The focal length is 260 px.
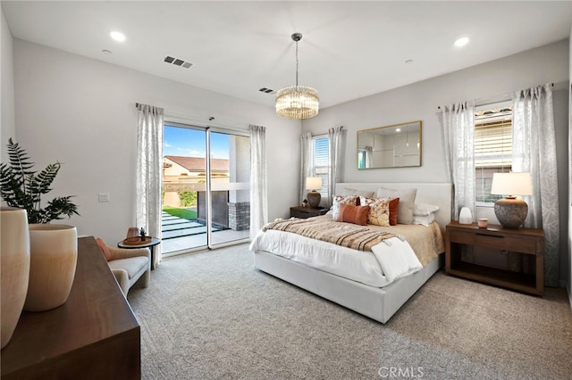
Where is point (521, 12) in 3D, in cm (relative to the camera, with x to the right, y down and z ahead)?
(227, -172, 248)

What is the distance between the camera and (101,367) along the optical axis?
57 centimetres

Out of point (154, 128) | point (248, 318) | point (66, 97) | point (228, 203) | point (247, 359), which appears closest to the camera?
point (247, 359)

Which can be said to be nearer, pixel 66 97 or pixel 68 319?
pixel 68 319

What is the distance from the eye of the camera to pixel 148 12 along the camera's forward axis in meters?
2.47

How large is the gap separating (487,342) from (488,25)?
3031 millimetres

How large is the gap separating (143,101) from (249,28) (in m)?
2.07

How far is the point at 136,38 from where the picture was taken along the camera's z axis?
291 cm

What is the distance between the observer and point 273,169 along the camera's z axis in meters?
5.50

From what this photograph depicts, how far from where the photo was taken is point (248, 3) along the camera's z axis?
235 cm

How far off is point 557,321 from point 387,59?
129 inches

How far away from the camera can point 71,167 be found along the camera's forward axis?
3.26 metres

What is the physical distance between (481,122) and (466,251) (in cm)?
184

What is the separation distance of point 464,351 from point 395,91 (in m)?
3.88

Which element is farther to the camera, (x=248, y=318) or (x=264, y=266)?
(x=264, y=266)

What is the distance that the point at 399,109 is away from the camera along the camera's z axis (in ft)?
14.4

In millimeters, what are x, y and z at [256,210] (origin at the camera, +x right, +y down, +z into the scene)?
(-595, 400, 5113)

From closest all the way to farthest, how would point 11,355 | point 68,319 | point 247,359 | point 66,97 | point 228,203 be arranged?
point 11,355, point 68,319, point 247,359, point 66,97, point 228,203

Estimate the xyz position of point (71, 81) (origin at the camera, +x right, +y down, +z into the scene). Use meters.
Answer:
(-2.72, -1.37, 3.25)

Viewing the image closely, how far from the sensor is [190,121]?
4.33m

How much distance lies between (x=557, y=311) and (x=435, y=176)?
6.86ft

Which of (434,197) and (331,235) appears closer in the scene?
(331,235)

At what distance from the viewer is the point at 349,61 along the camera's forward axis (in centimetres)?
345
